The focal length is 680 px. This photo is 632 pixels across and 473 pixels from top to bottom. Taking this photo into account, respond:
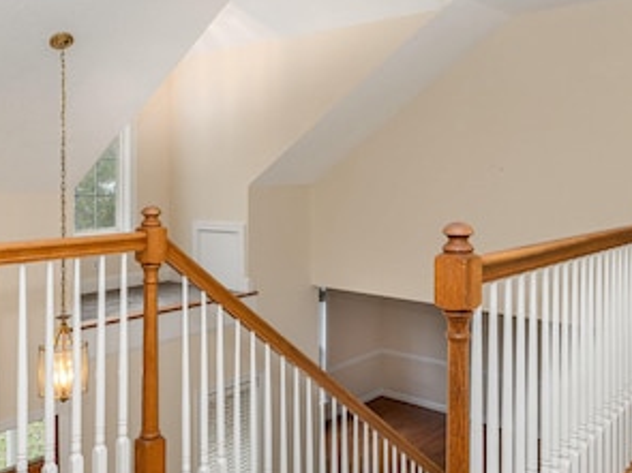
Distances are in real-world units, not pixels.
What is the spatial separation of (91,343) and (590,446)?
382cm

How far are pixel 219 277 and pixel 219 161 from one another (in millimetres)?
1085

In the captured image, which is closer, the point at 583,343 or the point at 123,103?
the point at 583,343

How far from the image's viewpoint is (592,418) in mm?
2455

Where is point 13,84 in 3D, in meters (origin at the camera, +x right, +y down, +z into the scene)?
(-1.73, -0.88, 3.81)

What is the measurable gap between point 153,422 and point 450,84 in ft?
13.8

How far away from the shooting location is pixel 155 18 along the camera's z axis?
3801 millimetres

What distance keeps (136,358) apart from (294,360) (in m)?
2.30

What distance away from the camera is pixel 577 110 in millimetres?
5194

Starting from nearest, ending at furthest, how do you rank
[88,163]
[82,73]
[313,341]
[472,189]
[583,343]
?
[583,343] < [82,73] < [88,163] < [472,189] < [313,341]

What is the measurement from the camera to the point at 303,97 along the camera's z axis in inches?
221

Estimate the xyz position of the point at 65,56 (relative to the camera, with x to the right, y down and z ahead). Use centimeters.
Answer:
(-143, -103, 379)

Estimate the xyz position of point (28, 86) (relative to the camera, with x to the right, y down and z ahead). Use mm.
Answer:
(-1675, -881, 3881)

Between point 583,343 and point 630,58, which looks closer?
point 583,343

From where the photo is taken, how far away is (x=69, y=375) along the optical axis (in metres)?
3.05

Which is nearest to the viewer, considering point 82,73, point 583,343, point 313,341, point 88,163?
point 583,343

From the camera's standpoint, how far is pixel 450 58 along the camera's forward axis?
5.65 m

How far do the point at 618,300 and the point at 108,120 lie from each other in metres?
3.33

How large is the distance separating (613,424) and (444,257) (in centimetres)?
134

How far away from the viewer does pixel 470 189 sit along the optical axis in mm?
5851

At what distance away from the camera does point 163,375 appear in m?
5.28

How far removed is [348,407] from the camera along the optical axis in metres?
3.81

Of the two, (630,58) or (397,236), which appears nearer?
(630,58)
